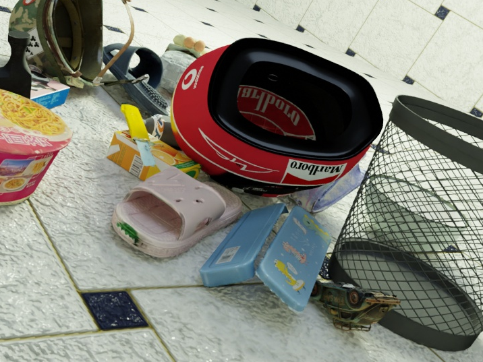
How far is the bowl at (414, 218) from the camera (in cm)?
94.8
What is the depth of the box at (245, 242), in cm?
70.4
